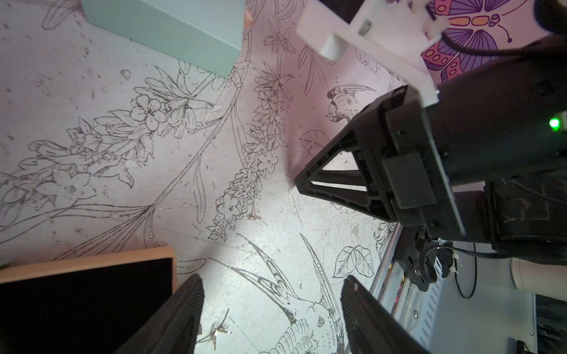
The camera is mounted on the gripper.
TCP correction for the pale green box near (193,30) (centimetres): left: 5.1, then up: 10.8
gripper advance to level with the pale green box (centimetres): 9.0
